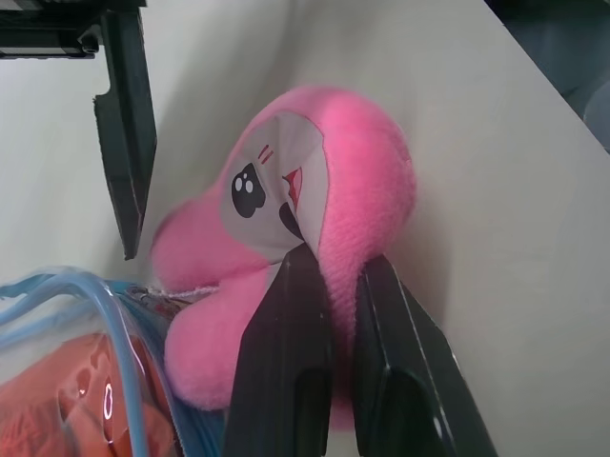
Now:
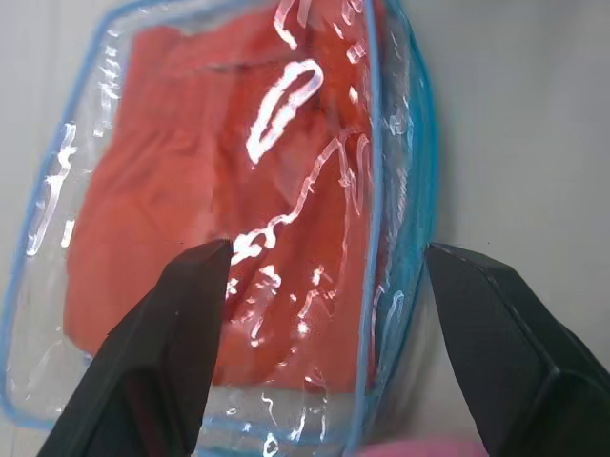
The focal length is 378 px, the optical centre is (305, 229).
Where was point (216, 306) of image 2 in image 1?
on the gripper
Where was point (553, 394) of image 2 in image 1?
on the gripper
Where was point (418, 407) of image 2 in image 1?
out of view
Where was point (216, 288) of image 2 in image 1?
on the gripper
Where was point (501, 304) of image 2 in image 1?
on the gripper
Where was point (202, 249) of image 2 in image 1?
on the gripper
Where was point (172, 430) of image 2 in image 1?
on the gripper
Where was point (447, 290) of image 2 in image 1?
on the gripper
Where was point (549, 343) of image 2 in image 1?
on the gripper
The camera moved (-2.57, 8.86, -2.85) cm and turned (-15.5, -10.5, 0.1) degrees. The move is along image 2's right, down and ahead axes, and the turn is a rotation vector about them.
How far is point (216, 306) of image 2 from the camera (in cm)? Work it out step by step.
Match in image 1: it moves with the camera, so can't triangulate
Depth by eye ≈ 8.6 cm
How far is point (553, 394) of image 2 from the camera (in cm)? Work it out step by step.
Match in image 1: it moves with the camera, so can't triangulate
Depth by eye ≈ 5.9 cm
